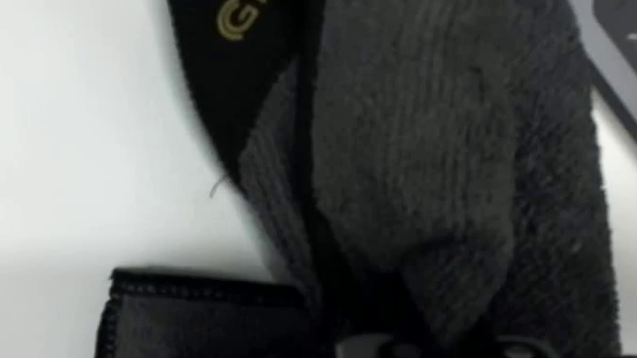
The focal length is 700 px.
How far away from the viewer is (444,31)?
146 millimetres

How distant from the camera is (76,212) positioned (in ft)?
0.59

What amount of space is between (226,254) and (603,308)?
9.1 centimetres

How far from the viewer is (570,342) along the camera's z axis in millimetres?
146

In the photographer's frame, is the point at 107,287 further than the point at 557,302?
Yes

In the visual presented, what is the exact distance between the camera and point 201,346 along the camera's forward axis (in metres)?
0.17

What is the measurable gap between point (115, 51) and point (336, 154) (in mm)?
73

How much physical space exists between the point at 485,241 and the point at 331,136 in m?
0.04

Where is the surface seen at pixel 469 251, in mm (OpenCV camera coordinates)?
(30, 15, 140)

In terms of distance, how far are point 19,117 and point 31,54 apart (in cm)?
1.7

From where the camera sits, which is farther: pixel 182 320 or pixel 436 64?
pixel 182 320

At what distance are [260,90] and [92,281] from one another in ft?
0.23

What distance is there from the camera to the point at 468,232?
0.14m

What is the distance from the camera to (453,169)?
0.468ft

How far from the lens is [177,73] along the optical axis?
0.18 meters

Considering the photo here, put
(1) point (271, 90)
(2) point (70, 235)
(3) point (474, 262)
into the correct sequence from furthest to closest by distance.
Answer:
(2) point (70, 235)
(1) point (271, 90)
(3) point (474, 262)

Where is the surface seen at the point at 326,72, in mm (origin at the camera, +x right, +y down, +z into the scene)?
(1, -22, 148)

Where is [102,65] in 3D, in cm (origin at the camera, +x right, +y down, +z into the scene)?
(-5.7, -2.9, 18.3)

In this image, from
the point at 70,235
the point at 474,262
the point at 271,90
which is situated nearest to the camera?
the point at 474,262

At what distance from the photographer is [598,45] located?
176mm

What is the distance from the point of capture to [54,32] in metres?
0.18

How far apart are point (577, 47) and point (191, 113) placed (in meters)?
0.09

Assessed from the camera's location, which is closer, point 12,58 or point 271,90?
point 271,90
